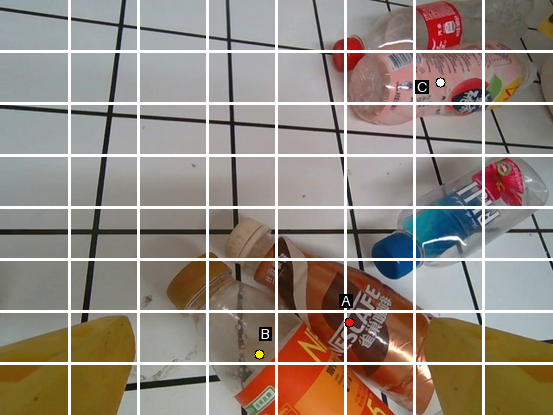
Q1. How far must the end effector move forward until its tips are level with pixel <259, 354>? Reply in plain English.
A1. 61 mm in the pointing direction.

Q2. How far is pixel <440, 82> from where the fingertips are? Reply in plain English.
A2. About 294 mm from pixel <440, 82>.

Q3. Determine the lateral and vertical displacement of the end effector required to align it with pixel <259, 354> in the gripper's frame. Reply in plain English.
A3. Translate 10 mm to the left and 80 mm down.

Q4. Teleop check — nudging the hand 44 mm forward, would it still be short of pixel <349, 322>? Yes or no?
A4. Yes

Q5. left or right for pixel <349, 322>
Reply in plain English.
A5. My answer: right.

